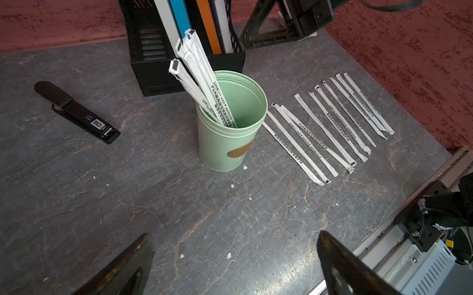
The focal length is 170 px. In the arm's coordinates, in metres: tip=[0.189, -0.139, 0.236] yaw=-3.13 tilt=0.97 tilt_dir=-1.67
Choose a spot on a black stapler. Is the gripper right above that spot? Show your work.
Black stapler: pixel (76, 115)
Where the gripper would land: (213, 241)
Gap right in the picture ≈ -0.266 m
Gap up in the picture ≈ 0.193 m
Picture right, in the arm's axes = (cos(yaw), sin(yaw)) = (cos(-3.13), sin(-3.13)) = (-1.000, -0.012)
Picture up, in the arm's axes = (-sin(yaw), cos(yaw)) = (0.012, -1.000)
Move = gap right × picture right + gap up × picture up = -0.266 × (-1.000, -0.012) + 0.193 × (0.012, -1.000) = (0.268, -0.190) m
Goal = tip + move = (0.189, -0.139) + (0.268, -0.190) = (0.457, -0.329) m
Distance to move = √(0.268² + (-0.190)²) = 0.329 m
Lined up (within 0.02 m)? 0.329 ≥ 0.02, so no
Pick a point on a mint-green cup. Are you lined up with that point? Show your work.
Mint-green cup: pixel (222, 148)
Where the gripper would land: (213, 241)
Gap right in the picture ≈ 0.002 m
Gap up in the picture ≈ 0.121 m
Picture right, in the arm's axes = (cos(yaw), sin(yaw)) = (cos(-3.13), sin(-3.13)) = (-1.000, -0.012)
Picture up, in the arm's axes = (-sin(yaw), cos(yaw)) = (0.012, -1.000)
Move = gap right × picture right + gap up × picture up = 0.002 × (-1.000, -0.012) + 0.121 × (0.012, -1.000) = (-0.001, -0.121) m
Goal = tip + move = (0.189, -0.139) + (-0.001, -0.121) = (0.188, -0.260) m
Distance to move = √((-0.001)² + (-0.121)²) = 0.121 m
Lined up (within 0.02 m)? 0.121 ≥ 0.02, so no
